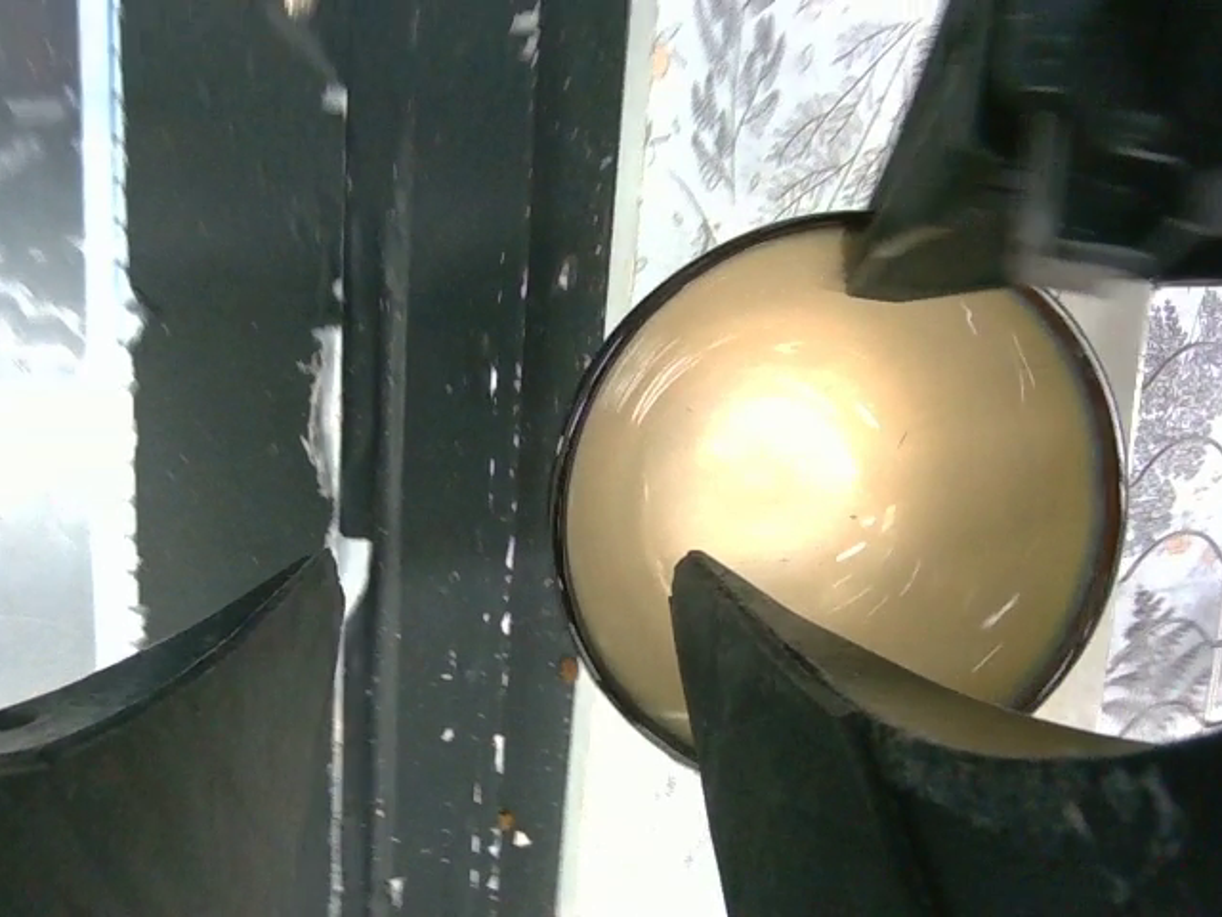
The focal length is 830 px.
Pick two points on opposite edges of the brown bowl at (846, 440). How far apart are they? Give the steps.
Real size ≈ 12.0 cm
Opposite edges: (555, 517), (1120, 435)
Size in the image = √((1120 − 555)² + (517 − 435)²) = 571 px
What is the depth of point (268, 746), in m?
0.107
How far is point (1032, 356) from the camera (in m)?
0.176
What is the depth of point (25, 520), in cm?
22.6
